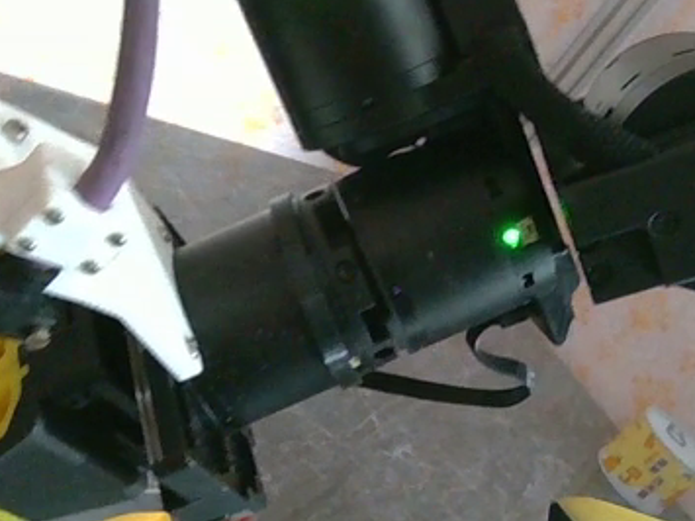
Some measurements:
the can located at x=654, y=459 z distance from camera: 66.2 cm
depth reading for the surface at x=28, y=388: 20.3 cm
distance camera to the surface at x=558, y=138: 18.3 cm
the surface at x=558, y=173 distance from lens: 18.5 cm
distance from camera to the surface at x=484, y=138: 20.5 cm
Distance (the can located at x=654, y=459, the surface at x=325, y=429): 32.9 cm
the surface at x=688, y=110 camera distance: 17.8 cm
